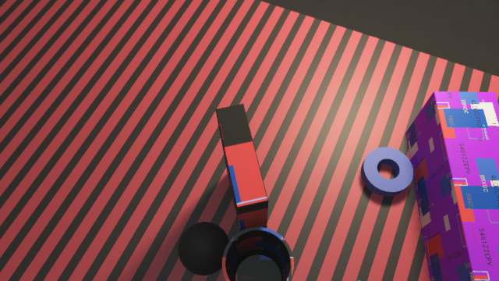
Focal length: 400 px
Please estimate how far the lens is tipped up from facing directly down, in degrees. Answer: 27
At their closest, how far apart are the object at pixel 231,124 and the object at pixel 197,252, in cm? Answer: 1.6
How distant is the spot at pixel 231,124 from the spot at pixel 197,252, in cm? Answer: 16.8
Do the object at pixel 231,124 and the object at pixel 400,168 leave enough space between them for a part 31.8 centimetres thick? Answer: No
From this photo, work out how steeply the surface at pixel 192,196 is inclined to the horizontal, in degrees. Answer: 0
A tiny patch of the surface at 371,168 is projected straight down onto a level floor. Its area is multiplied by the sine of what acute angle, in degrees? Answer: 90
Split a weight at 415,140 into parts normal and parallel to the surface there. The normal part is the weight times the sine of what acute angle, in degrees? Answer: 0
